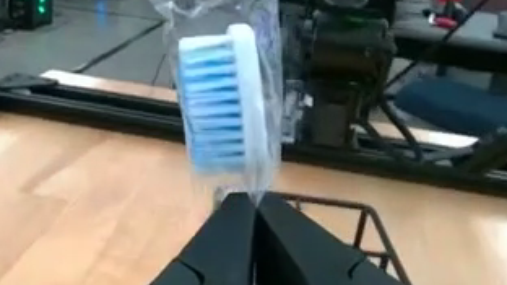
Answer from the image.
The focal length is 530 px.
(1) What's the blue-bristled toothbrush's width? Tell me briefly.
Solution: Maybe 0.6 inches.
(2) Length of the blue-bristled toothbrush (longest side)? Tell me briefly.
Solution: 1.1 inches end to end.
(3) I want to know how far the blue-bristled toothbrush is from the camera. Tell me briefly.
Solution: Roughly 4.3 inches from the viewpoint.
